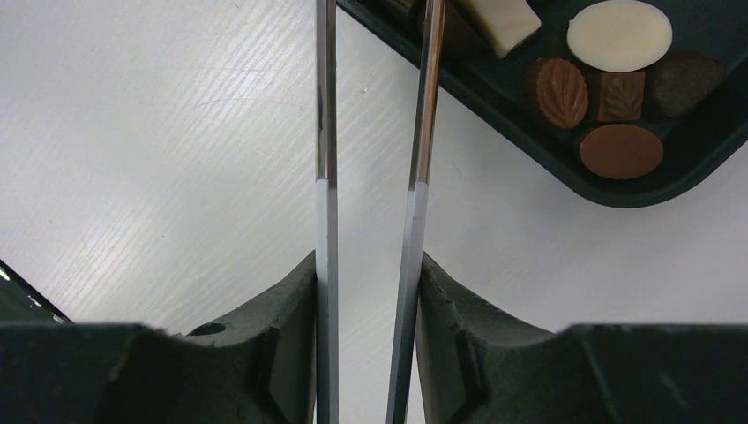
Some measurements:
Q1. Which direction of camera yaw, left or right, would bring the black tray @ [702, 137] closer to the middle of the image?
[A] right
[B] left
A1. [A] right

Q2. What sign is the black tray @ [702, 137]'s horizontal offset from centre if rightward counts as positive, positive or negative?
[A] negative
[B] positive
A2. [B] positive

